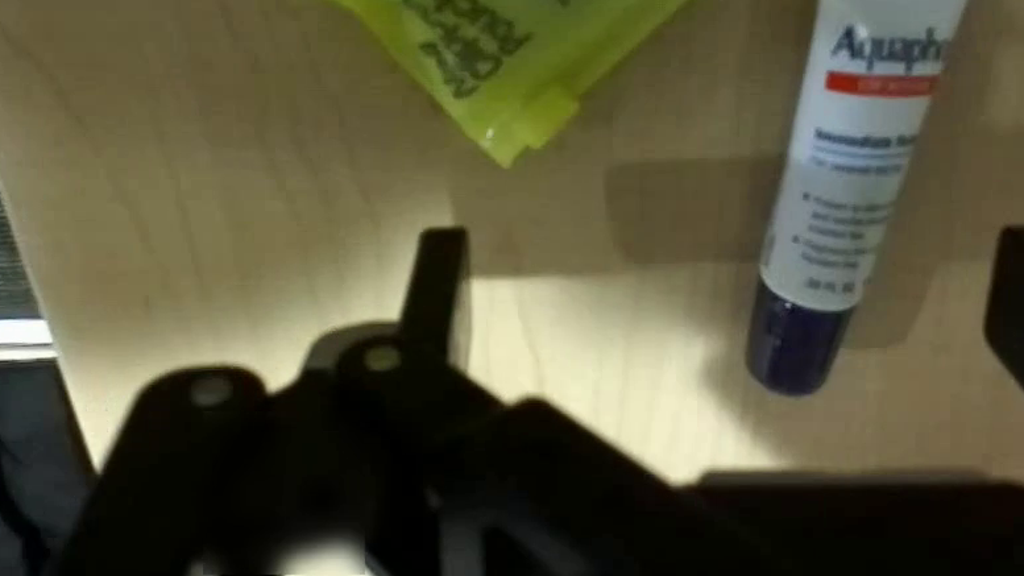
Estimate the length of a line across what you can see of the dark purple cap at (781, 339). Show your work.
Actual size ≈ 1.5 cm
Opposite edges: (750, 330), (833, 356)
Apparent size = √((833 − 750)² + (356 − 330)²) = 87 px
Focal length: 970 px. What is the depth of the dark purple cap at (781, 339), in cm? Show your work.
Distance = focal length × actual size ÷ apparent size = 970 × 1.5 ÷ 87 = 16.7 cm
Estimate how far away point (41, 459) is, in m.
0.295
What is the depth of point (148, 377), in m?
0.197
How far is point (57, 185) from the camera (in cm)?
17.7
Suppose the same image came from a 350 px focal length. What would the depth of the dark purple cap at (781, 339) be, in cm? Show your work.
Distance = focal length × actual size ÷ apparent size = 350 × 1.5 ÷ 87 = 6.0 cm
